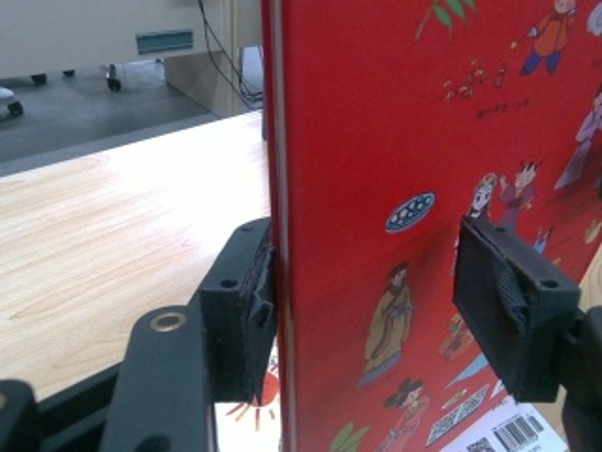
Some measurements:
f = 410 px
The surface at <422, 304> is at a depth of 12.1 cm.
The surface at <347, 330> lies at roughly 9.9 cm from the camera.
The surface at <345, 70> and the surface at <347, 330> are 6.1 cm apart.
Comparing the surface at <102, 29> and the surface at <456, 95>, the more distant object is the surface at <102, 29>.
The vector from the surface at <102, 29> to the surface at <110, 117> has a length of 47.6 cm.
From the viewpoint of this photo, the surface at <110, 117> is 175.2 cm away.
The depth of the surface at <345, 70> is 6.5 cm.
The distance from the surface at <422, 134> to the surface at <456, 95> is 1.1 cm.
